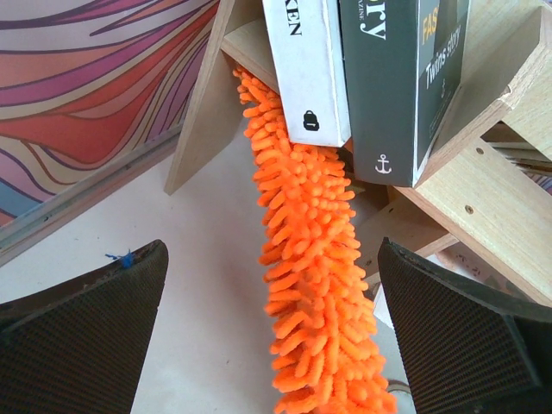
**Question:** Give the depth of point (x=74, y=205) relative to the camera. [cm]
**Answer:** 44.9 cm or so.

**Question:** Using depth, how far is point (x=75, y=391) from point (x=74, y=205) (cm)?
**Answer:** roughly 43.0 cm

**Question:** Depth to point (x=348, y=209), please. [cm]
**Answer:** The depth is 26.1 cm.

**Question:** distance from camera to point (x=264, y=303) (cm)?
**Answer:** I'd estimate 43.6 cm.

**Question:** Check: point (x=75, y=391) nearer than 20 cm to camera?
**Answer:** yes

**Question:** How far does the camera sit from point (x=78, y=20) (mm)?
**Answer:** Roughly 289 mm.

